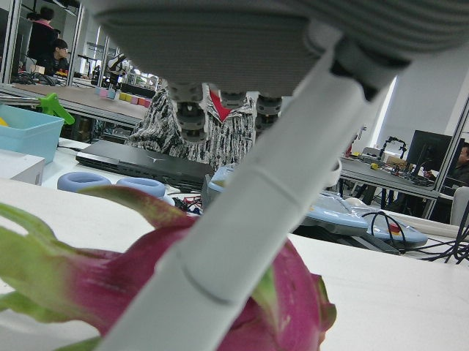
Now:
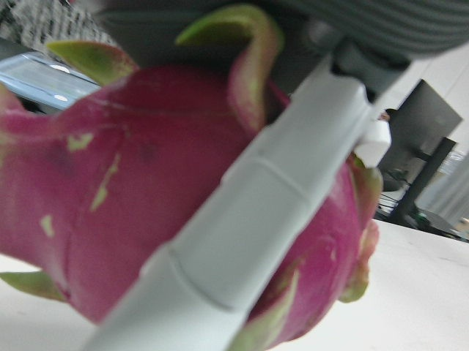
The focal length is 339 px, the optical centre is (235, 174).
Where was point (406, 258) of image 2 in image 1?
out of view
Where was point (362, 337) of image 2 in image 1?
out of view
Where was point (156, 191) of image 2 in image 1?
out of view
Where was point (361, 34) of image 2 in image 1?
on the gripper
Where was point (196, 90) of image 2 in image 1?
out of view
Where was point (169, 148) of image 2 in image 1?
out of view
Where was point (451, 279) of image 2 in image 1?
out of view
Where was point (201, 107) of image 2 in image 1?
out of view
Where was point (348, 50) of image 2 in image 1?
on the gripper
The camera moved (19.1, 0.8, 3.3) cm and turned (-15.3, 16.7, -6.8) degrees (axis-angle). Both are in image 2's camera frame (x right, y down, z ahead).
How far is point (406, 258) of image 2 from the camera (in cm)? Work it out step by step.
In image 1: out of view, so can't triangulate
Depth ≈ 70.9 cm
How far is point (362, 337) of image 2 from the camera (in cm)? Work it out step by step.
In image 1: out of view, so can't triangulate
Depth ≈ 40.1 cm
